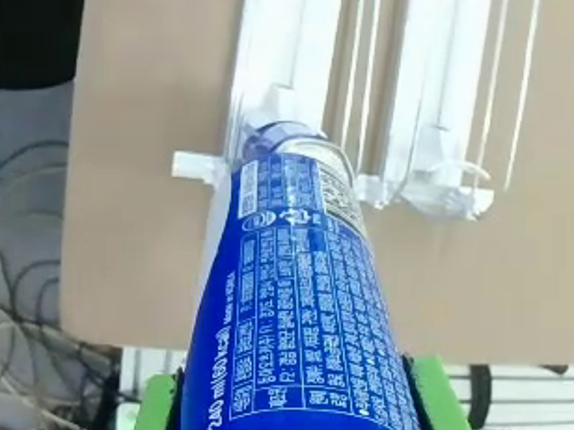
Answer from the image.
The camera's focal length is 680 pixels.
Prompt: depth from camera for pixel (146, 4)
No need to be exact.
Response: Looks like 45 cm.

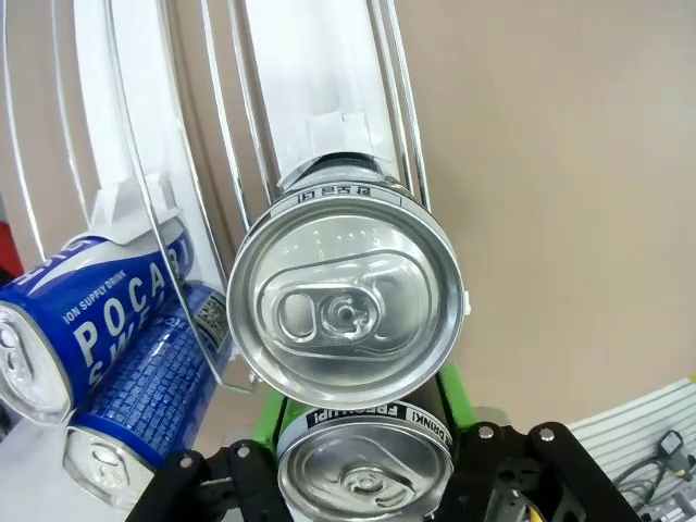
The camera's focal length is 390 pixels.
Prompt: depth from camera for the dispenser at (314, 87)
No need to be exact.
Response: Looks like 20 cm.

